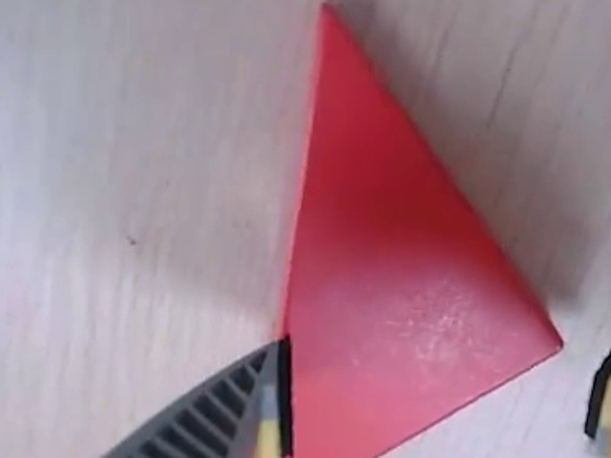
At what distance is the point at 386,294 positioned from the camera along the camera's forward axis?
0.404 ft

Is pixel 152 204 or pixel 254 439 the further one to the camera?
pixel 152 204

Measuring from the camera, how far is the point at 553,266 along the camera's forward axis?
0.425 feet

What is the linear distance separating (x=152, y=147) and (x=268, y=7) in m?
0.03

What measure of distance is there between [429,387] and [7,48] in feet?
0.29

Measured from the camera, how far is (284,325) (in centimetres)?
12.7

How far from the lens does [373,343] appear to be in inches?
4.97

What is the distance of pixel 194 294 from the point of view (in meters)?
0.14

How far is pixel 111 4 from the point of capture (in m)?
0.12

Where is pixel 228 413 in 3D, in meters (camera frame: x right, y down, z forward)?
(-0.011, 0.027, 0.107)

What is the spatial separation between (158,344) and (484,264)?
0.06 meters

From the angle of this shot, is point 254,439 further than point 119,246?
No

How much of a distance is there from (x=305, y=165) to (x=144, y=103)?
2.8cm

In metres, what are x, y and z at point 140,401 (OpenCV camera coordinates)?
(-0.032, 0.034, 0.145)

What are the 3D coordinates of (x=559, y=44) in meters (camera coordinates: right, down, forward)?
(0.039, -0.028, 0.115)

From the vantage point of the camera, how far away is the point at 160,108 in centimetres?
12.2

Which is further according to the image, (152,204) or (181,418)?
(152,204)

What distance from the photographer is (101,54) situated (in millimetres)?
119

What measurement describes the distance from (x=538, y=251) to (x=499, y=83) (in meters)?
0.03

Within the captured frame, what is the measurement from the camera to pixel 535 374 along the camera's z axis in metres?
0.14
